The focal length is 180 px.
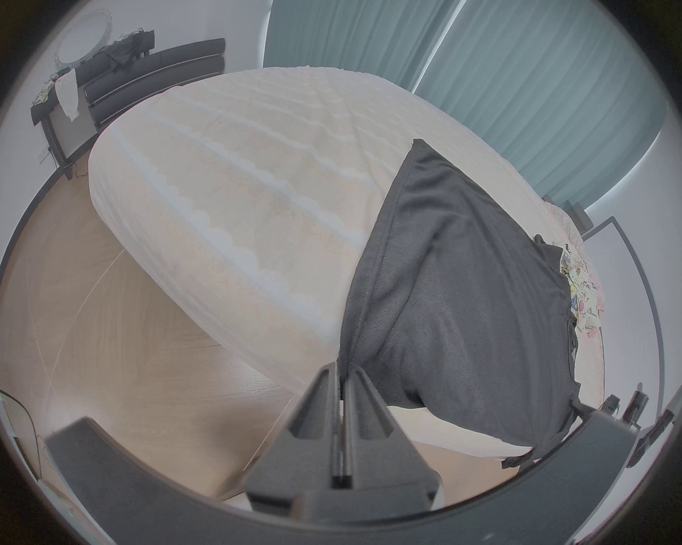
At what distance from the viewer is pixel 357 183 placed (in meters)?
0.199

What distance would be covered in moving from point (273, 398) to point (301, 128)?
61.8 cm

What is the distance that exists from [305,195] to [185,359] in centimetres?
56.1

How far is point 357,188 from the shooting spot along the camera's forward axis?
7.67 inches

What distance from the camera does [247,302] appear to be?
12.6cm

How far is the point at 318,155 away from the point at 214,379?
0.575m

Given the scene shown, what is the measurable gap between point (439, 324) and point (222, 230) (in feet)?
0.656

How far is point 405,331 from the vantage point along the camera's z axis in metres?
0.139

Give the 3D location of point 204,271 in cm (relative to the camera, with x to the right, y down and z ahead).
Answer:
(-10.7, -0.1, 12.6)

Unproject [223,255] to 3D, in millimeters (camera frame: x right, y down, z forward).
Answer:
(-89, -13, 128)

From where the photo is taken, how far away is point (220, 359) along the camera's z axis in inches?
17.04

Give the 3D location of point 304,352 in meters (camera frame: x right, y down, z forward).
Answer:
(-0.025, 0.057, 0.126)

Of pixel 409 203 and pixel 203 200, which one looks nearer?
pixel 203 200

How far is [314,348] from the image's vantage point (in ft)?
0.410

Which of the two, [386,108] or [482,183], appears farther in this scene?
[386,108]

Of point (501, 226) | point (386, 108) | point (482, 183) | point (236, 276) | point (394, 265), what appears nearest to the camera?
point (236, 276)

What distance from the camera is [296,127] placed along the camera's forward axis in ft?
0.746

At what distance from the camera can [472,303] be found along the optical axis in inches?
6.74

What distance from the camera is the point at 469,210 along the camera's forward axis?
0.245 meters

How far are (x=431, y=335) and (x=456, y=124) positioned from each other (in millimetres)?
1146

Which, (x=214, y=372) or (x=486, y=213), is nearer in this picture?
(x=486, y=213)

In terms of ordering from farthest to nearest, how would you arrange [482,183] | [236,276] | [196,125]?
[482,183] > [196,125] > [236,276]

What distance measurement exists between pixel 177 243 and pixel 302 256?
11.2 centimetres
